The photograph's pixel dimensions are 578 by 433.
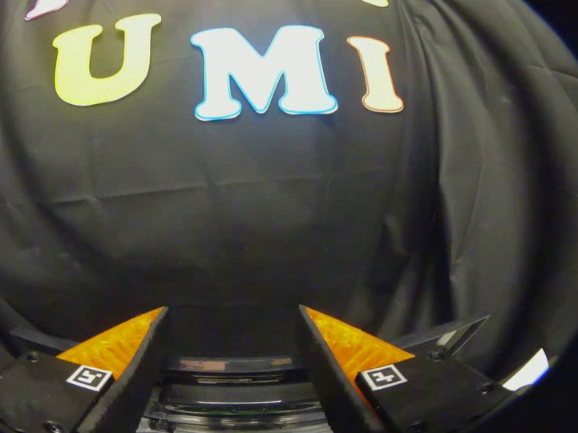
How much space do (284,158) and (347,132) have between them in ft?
0.677

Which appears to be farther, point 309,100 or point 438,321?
point 438,321

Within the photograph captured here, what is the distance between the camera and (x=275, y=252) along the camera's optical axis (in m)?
0.750

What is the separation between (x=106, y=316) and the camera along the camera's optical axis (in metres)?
0.651

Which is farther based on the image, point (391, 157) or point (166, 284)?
point (391, 157)

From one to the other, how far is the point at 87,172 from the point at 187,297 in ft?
1.657

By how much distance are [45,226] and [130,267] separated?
0.306m

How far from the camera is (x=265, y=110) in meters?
0.619

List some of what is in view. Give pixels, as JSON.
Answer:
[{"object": "dark top-loading washing machine", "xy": [232, 392]}]

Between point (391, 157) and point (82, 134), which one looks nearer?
point (82, 134)

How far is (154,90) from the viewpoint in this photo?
1.738 ft

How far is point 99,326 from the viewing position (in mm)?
650

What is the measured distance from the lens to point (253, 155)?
2.124ft

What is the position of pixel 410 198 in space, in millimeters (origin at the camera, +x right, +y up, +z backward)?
(417, 67, -823)

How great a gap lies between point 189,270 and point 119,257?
0.210m

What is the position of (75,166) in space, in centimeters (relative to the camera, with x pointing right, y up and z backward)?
(-54.7, 15.3, -50.6)

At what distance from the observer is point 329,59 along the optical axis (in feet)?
2.026

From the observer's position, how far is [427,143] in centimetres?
73.1
